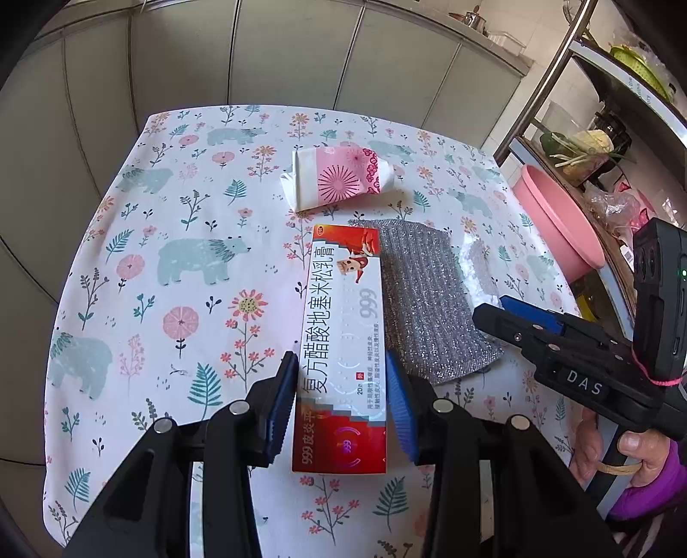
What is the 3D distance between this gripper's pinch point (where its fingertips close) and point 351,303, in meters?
0.030

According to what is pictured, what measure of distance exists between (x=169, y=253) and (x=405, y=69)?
3.382ft

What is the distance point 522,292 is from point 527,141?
586 mm

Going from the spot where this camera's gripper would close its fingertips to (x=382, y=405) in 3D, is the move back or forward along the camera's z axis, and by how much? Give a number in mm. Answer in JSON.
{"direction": "back", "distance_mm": 23}

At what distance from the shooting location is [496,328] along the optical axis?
157 millimetres

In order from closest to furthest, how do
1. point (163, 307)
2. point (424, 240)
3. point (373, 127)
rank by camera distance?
point (163, 307), point (424, 240), point (373, 127)

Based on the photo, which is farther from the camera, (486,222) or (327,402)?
(486,222)

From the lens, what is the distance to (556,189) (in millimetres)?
374

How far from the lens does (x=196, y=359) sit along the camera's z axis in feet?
0.409

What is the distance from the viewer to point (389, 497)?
0.355ft

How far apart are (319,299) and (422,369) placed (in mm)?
75

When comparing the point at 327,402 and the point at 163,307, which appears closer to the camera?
the point at 327,402

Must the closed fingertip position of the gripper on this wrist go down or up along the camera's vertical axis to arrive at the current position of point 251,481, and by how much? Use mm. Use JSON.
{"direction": "down", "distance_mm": 58}

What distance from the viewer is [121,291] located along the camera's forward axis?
0.419 feet

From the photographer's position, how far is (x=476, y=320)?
168 millimetres

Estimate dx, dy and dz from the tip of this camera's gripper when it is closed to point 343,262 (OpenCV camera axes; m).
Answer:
(0.001, -0.051, 0.016)

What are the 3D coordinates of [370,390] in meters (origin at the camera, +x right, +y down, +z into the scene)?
(0.013, 0.043, 0.111)

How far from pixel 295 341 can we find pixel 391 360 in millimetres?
59

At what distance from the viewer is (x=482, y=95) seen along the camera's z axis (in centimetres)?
79.3

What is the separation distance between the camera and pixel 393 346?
151mm

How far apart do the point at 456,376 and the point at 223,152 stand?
11.04 inches

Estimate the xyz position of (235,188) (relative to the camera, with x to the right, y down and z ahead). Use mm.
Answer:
(-89, -86, 196)

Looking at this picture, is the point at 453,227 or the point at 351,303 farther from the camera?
the point at 453,227

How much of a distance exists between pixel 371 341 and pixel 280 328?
0.180 feet

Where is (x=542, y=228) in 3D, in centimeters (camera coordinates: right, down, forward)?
(29.1, -9.3, 29.4)

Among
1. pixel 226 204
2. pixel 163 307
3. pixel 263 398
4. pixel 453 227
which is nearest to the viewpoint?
pixel 263 398

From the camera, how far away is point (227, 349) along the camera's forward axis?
0.436 feet
